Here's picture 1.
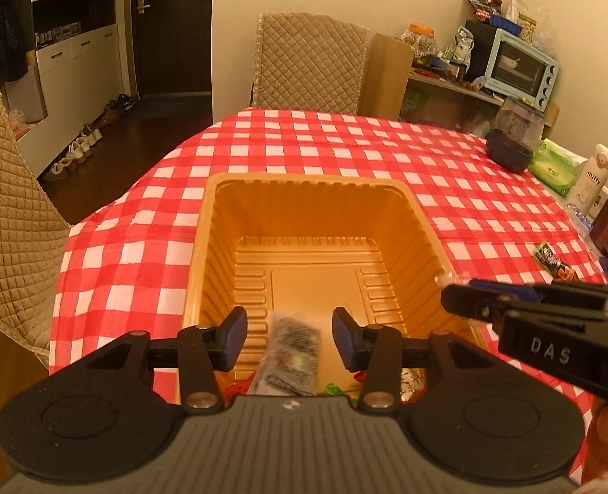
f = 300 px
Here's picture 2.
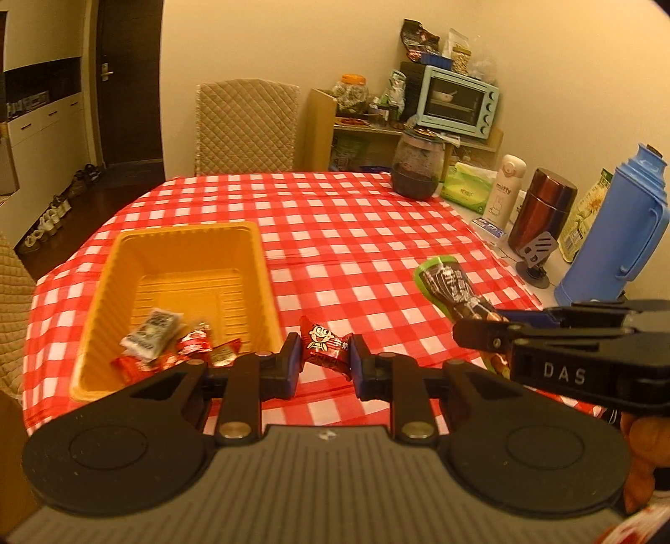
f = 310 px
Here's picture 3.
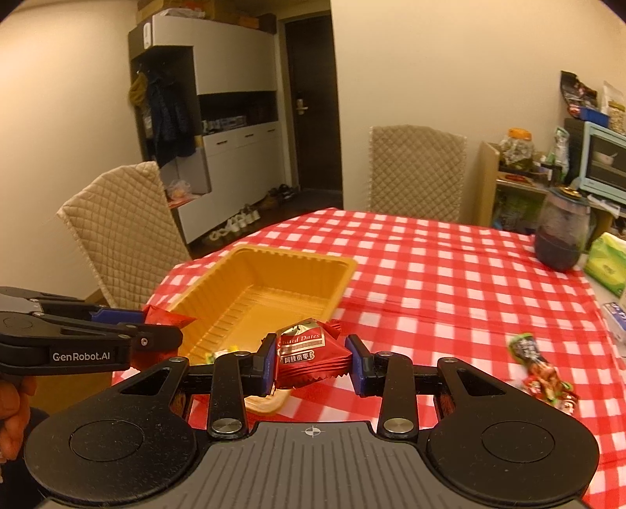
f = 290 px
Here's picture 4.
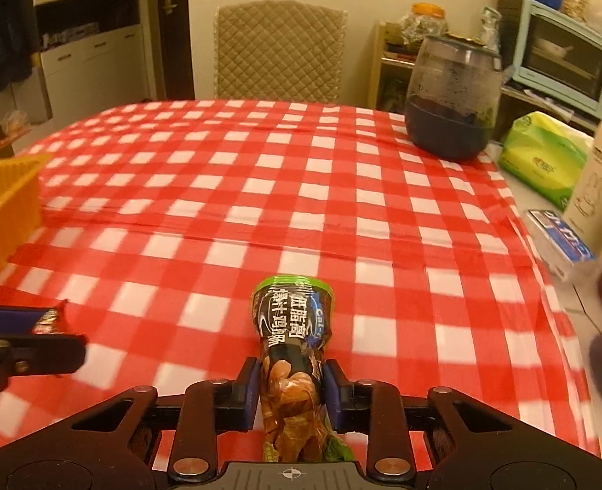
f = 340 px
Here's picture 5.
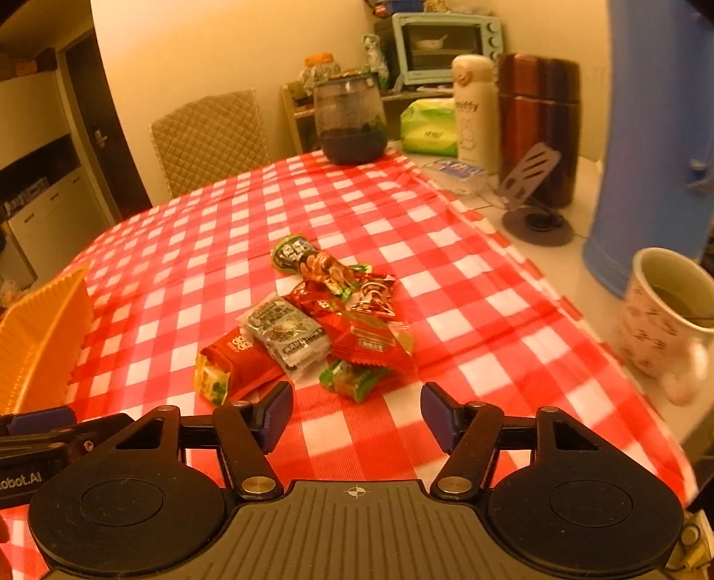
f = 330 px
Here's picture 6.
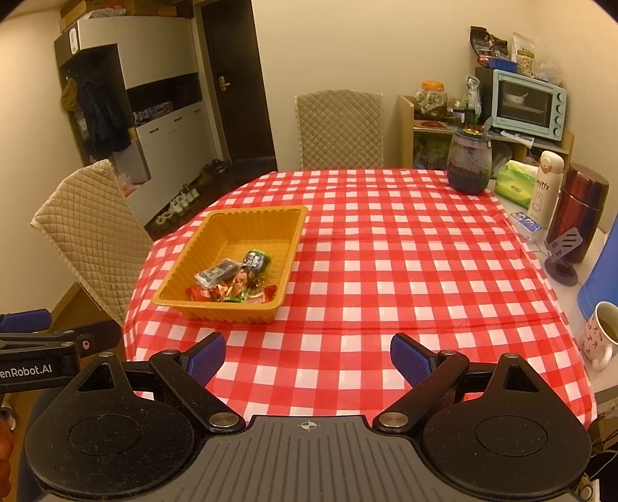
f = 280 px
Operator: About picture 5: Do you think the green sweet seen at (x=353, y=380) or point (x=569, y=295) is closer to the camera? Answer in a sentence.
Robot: The green sweet seen at (x=353, y=380) is closer to the camera.
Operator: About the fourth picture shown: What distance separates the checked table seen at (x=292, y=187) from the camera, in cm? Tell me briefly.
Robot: It's 33.7 cm away.
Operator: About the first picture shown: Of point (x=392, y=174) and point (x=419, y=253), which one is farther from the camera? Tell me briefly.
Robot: I think point (x=392, y=174).
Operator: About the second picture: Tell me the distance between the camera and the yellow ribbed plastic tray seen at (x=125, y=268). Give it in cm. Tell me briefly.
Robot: Roughly 37.1 cm.
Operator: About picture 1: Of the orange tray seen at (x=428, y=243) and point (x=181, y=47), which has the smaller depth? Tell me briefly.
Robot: Closer: the orange tray seen at (x=428, y=243)
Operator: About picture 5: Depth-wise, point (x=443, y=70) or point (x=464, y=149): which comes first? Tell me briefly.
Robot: Pretty sure it's point (x=464, y=149).
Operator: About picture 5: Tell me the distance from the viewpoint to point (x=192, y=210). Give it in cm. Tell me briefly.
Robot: About 53.7 cm.
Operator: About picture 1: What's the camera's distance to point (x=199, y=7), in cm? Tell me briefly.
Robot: The depth is 198.1 cm.
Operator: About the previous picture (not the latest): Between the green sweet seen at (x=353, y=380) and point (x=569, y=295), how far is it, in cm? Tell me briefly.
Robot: It comes to 20.5 cm.
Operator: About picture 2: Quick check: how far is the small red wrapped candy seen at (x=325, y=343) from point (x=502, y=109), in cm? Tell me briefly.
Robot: Roughly 165.3 cm in a straight line.
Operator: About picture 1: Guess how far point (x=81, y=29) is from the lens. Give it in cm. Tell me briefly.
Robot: Its depth is about 146.4 cm.
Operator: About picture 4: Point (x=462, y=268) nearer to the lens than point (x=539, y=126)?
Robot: yes
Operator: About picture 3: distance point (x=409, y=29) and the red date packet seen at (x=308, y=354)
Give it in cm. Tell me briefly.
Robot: Somewhere around 157.1 cm.
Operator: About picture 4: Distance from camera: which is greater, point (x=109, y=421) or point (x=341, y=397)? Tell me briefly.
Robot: It would be point (x=341, y=397).
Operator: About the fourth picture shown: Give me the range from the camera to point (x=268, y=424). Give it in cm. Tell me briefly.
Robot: Approximately 11.7 cm.
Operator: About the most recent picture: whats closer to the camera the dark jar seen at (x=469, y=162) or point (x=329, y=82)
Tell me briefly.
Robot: The dark jar seen at (x=469, y=162) sits closer.
